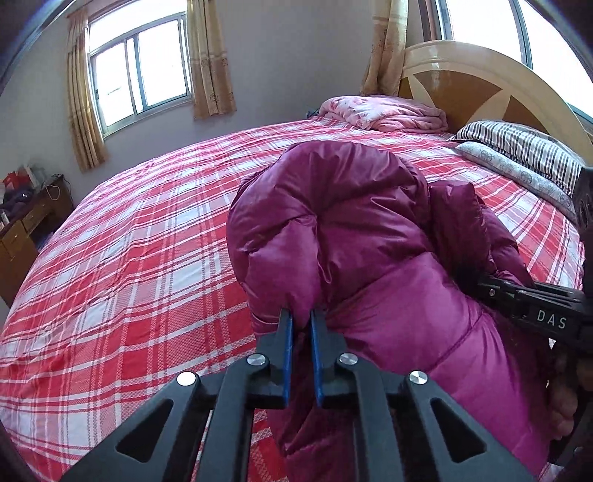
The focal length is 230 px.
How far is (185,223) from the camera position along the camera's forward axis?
36.3cm

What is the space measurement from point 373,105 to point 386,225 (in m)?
0.98

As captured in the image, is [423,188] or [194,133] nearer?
[423,188]

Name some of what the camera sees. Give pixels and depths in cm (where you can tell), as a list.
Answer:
- red plaid bedspread (130, 259): 29.7 cm
- pink quilt (386, 115): 77.7 cm
- wooden headboard (478, 85)

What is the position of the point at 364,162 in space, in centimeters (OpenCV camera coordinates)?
(4.7, -6.8, 15.1)

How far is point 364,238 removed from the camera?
0.14m

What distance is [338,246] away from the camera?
13.5cm

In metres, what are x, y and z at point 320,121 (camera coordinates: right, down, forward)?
(0.115, -0.720, 1.065)

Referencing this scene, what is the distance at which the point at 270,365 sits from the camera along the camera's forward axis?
0.07 metres

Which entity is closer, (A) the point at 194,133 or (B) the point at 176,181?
(B) the point at 176,181

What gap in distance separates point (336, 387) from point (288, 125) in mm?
1224

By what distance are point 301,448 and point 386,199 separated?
161 mm

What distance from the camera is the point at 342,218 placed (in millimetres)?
143

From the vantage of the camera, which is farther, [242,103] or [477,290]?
[242,103]

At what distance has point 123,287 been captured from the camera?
0.816 ft

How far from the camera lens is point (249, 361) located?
0.243 feet

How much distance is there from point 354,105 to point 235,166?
0.66 metres

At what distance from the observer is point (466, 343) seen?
0.09 m
